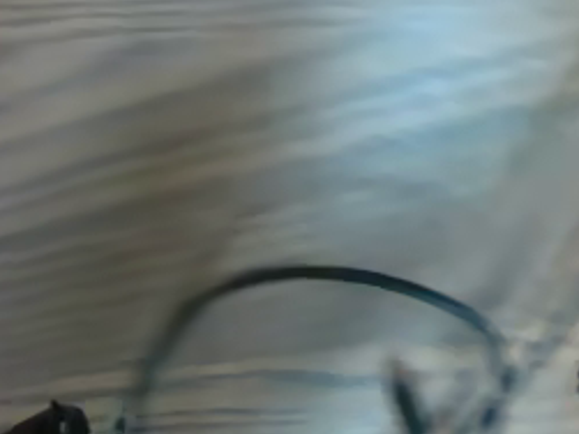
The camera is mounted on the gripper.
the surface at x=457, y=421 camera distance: 12 inches
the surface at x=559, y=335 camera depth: 11 inches
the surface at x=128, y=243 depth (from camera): 11 inches
